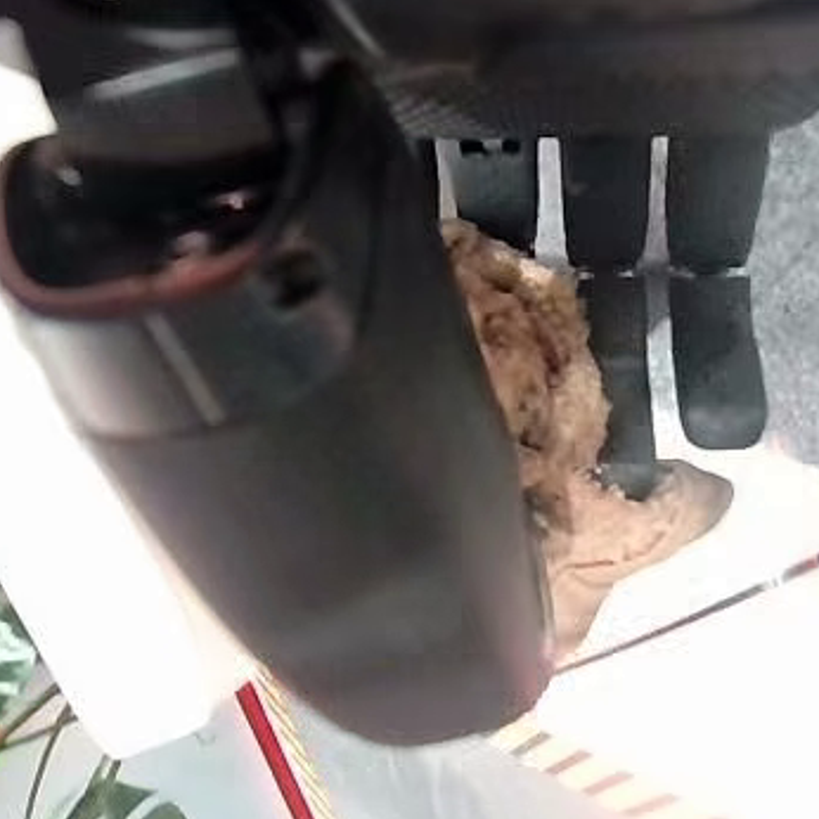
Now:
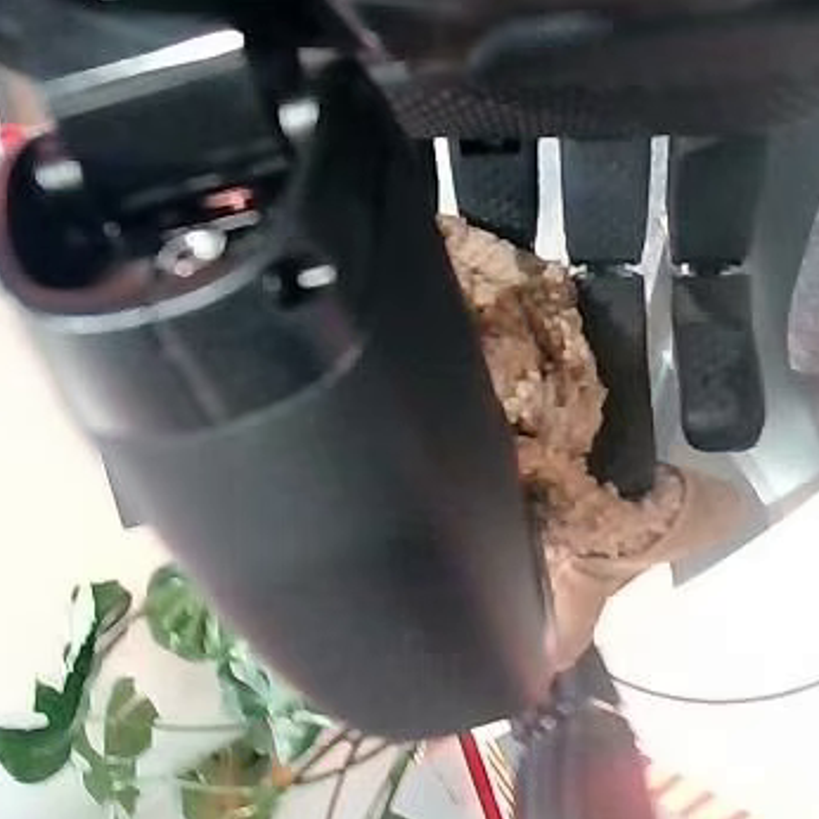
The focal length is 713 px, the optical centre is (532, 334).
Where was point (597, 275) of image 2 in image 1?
moved
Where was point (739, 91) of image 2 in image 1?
on the gripper
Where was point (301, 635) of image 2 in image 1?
on the gripper
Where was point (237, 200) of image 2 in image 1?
moved
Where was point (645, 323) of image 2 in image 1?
moved
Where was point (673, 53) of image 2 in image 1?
on the gripper
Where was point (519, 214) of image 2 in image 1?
moved
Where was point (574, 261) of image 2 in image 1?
moved
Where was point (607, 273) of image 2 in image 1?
moved
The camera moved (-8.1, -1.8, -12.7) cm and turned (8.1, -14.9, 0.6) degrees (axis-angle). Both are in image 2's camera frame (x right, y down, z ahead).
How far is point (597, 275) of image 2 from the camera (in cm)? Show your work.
Match in image 1: it moved, so can't triangulate
Depth ~ 14.3 cm
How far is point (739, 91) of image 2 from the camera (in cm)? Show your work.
Match in image 1: it moves with the camera, so can't triangulate
Depth ~ 6.7 cm
